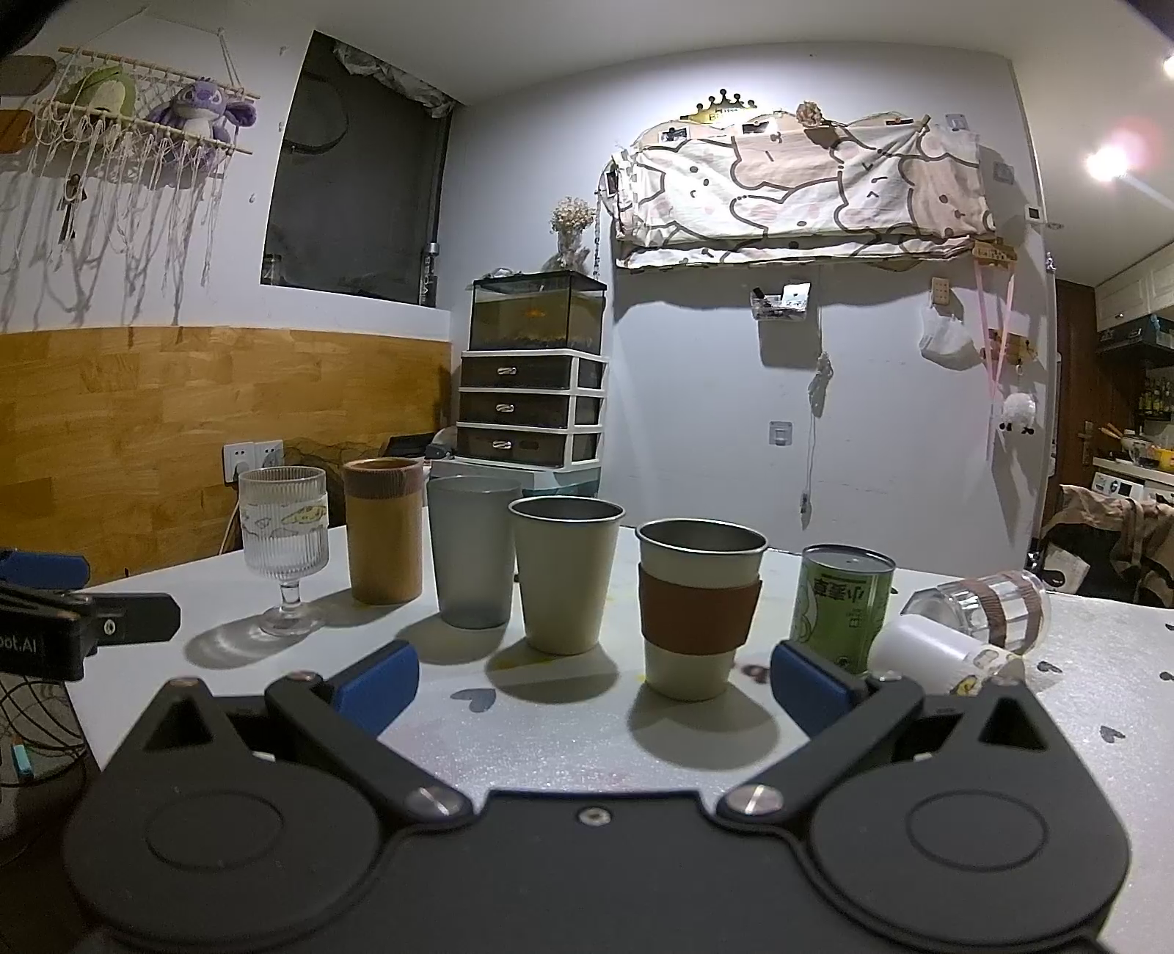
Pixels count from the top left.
If a detector's box slid from the grey tumbler @ column 471, row 551 onto the sleeved cup @ column 696, row 609 by mistake, did it slide left or right? right
Moving from the grey tumbler @ column 471, row 551 to the sleeved cup @ column 696, row 609, does the horizontal pixel coordinate increase? yes
From which side of the photo should a sideways-moving cover start so that the white cup @ column 936, row 656 stays visible longer than the beige cup @ column 565, row 574, right or left? left
If a depth image from this camera shows near things brighter, would the white cup @ column 936, row 656 appear brighter than the brown cylinder cup @ column 383, row 529? yes
If a tool must reach the brown cylinder cup @ column 383, row 529 from the side facing the white cup @ column 936, row 656, is that right or left, from the camera's view? right
Which direction would be a mistaken instruction for sliding from the brown cylinder cup @ column 383, row 529 over to the beige cup @ column 565, row 574 in this image, left or right? left
